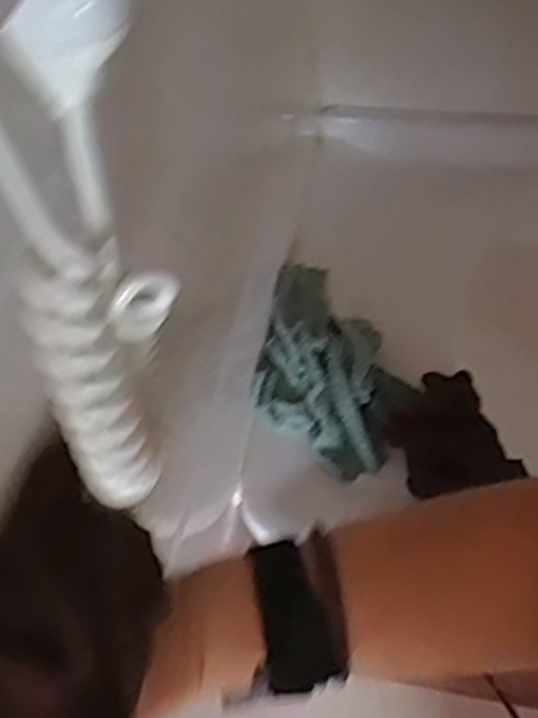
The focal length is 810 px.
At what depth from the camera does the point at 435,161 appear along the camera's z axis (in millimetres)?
870

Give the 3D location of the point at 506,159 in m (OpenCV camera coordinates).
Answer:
(0.256, -0.214, 0.848)

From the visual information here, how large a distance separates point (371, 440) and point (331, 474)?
44 mm

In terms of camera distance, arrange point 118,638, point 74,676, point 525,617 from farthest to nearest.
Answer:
1. point 525,617
2. point 118,638
3. point 74,676

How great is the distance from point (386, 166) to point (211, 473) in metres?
0.40

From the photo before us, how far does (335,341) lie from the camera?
71.7cm

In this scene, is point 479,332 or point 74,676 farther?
point 479,332

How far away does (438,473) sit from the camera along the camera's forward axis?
2.208 feet

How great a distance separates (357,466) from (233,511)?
0.359 feet

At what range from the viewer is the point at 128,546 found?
387 mm

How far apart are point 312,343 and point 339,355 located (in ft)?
0.09

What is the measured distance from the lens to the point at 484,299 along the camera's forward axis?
896mm

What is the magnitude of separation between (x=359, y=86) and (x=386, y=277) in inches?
8.51

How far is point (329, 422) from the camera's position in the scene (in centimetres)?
70.5

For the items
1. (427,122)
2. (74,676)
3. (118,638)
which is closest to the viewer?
(74,676)

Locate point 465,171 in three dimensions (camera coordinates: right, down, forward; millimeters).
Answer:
(217, -205, 870)

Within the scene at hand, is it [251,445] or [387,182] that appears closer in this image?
[251,445]

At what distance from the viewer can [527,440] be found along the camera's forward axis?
879mm

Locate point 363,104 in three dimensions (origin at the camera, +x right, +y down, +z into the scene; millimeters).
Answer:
(103, -277, 855)

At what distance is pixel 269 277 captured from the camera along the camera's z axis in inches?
29.87

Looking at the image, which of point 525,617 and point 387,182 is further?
point 387,182

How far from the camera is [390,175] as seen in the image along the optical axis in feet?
2.90

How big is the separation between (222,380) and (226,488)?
3.49 inches
